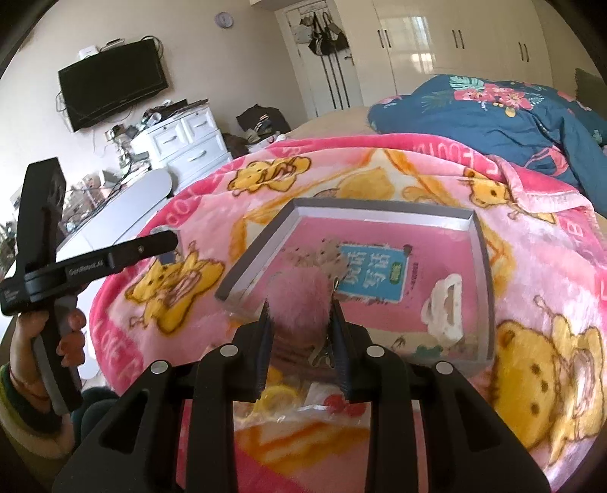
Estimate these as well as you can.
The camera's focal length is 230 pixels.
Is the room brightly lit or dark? Brightly lit
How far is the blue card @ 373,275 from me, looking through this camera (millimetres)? 275 mm.
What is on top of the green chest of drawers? The chest is white, with assorted clutter on top.
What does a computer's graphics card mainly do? It processes and produces the images shown on the screen.
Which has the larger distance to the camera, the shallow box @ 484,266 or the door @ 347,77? The door.
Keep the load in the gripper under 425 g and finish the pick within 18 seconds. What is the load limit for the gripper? Under 425 g
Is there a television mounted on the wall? Yes, a television is mounted on the wall at the left.
